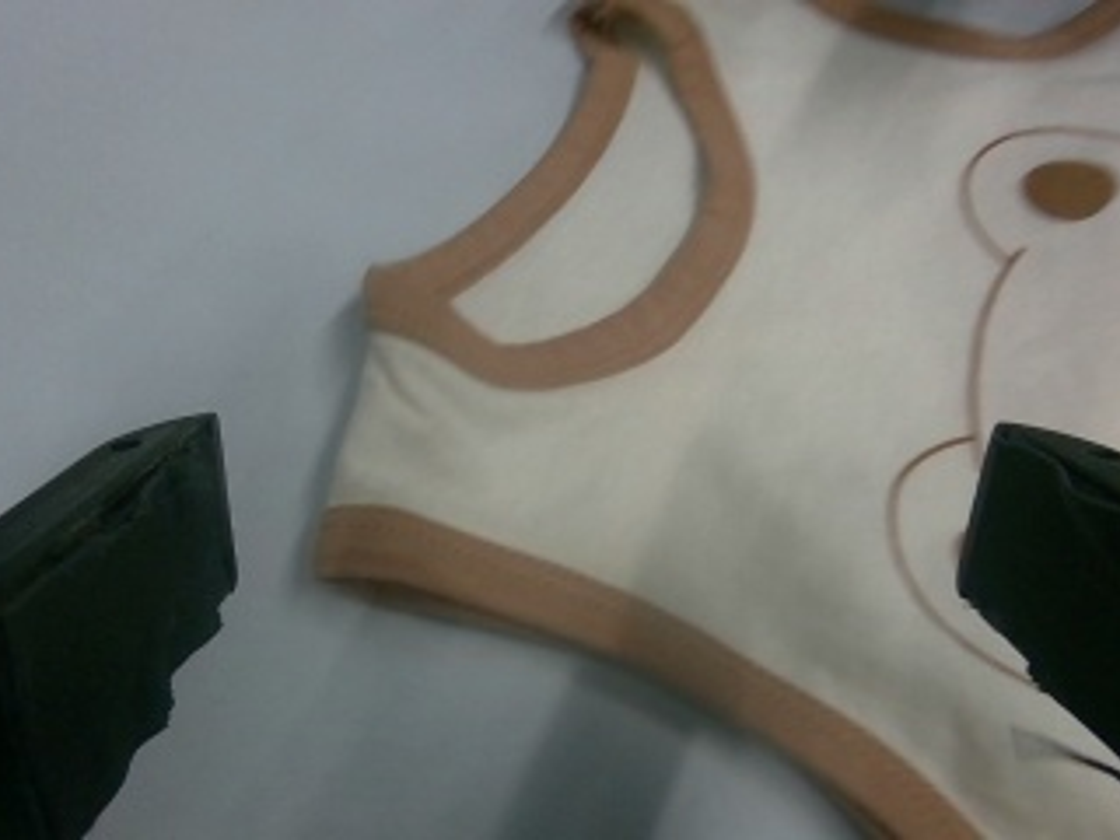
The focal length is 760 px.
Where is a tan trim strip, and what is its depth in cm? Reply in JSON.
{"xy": [383, 547], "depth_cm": 12.5}
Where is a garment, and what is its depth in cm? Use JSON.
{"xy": [855, 243], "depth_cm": 17.9}
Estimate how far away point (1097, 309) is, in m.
0.180
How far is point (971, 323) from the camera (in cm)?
17.3
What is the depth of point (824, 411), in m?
0.158
